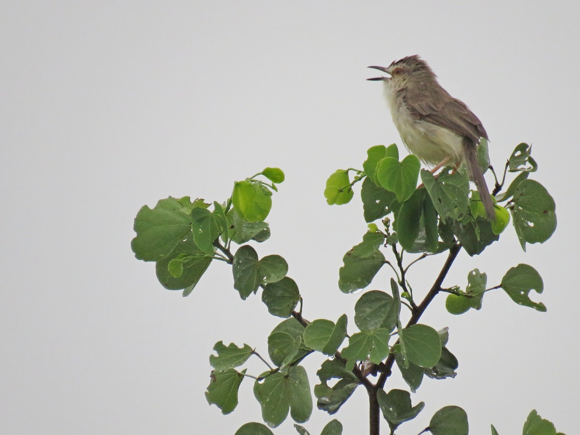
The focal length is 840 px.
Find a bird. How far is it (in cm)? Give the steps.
Location: (434, 121)
Opposite edges: (391, 63), (495, 218)
Span in pixels = √((495 − 391)² + (218 − 63)²) = 187 px
Real span ≈ 11.0 cm
Distance from the camera = focal length × real span / span in pixels = 840 × 11.0 / 187 = 49.4 cm
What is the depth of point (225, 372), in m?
0.320
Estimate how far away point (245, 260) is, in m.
0.310
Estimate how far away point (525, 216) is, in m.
0.320
